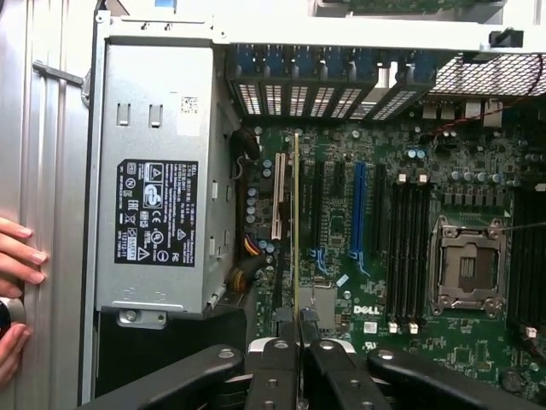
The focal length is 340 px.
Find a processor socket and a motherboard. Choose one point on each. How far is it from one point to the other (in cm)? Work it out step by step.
Processor socket: at (467, 260), depth ≈ 33.9 cm
Motherboard: at (418, 217), depth ≈ 33.8 cm
Difference in the image plane ≈ 6.6 cm
Depth difference = 33.9 − 33.8 = 0.1 cm
Straight-line distance = √(difference in the image plane² + depth difference²) = √(6.6² + 0.1²) = 6.6 cm
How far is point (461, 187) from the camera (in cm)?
33.9
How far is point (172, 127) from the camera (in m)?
0.20
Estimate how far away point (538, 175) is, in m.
0.34
